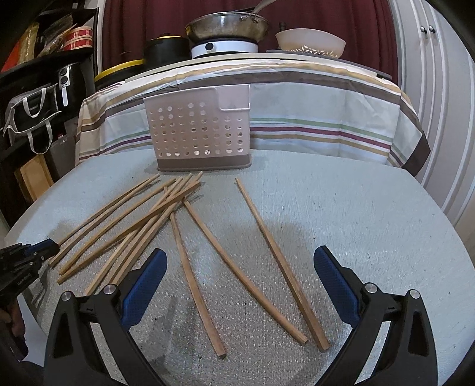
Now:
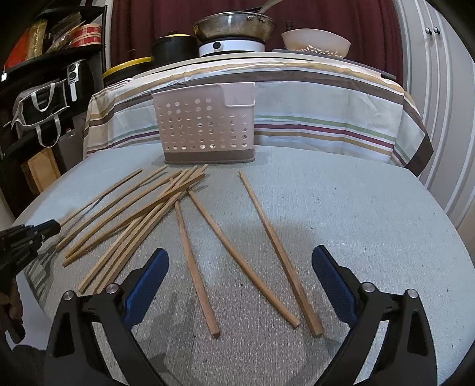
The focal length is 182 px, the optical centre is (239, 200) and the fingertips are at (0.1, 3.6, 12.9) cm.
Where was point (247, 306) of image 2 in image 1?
[252, 324]
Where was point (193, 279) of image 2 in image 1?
[194, 297]
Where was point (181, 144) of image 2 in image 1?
[175, 150]
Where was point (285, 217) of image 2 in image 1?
[286, 227]
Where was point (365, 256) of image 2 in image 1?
[368, 265]
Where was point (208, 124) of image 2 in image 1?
[202, 129]
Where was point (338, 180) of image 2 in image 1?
[338, 184]
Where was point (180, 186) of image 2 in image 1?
[175, 196]
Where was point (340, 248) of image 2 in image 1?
[343, 259]
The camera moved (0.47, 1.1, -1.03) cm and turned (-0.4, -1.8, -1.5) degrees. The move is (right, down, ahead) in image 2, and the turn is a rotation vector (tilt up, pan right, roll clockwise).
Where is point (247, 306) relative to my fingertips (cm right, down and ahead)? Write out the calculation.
In image 1: (252, 324)
Lens distortion: too large to triangulate
Estimated depth ≈ 12.4 cm
Right of the camera ≈ 0.6 cm
Down from the camera ≈ 8.3 cm
From the fingertips = (right, down, depth) - fingertips = (0.6, 8.3, 12.4) - (0.1, 3.6, 12.9) = (0.5, 4.7, -0.5) cm
Between the fingers? no
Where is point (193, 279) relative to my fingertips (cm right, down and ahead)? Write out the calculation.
In image 1: (194, 297)
Lens distortion: too large to triangulate
Estimated depth ≈ 13.7 cm
Right of the camera ≈ -3.8 cm
Down from the camera ≈ 6.6 cm
From the fingertips = (right, down, depth) - fingertips = (-3.8, 6.6, 13.7) - (0.1, 3.6, 12.9) = (-3.9, 3.0, 0.8) cm
Between the fingers? no
